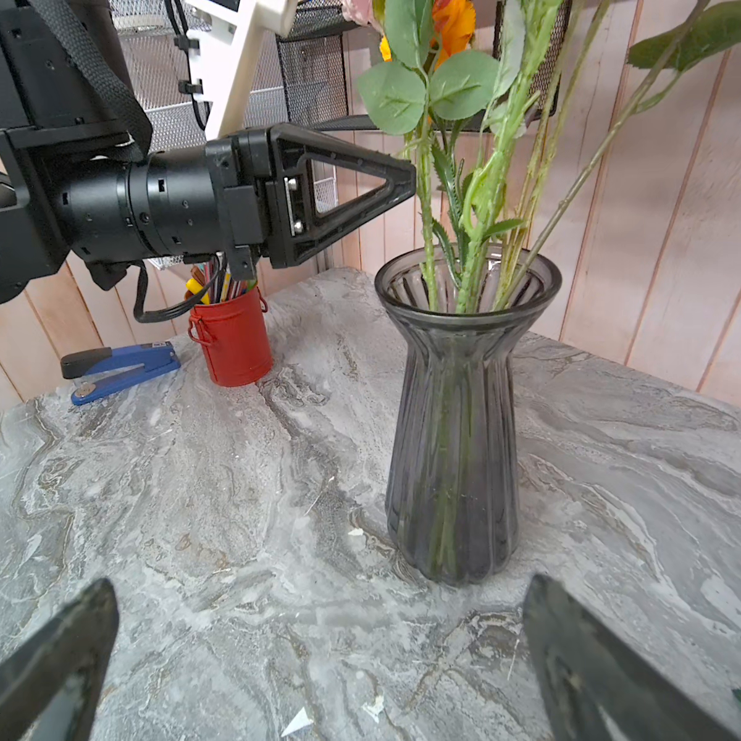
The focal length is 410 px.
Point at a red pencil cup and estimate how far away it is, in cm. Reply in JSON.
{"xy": [226, 328], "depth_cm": 52.8}
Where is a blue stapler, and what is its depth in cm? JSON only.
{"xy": [156, 361], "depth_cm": 61.4}
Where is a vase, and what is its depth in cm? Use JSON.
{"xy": [452, 467], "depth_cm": 26.8}
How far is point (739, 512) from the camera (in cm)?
32.8
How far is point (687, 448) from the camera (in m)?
0.383
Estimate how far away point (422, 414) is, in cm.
27.0
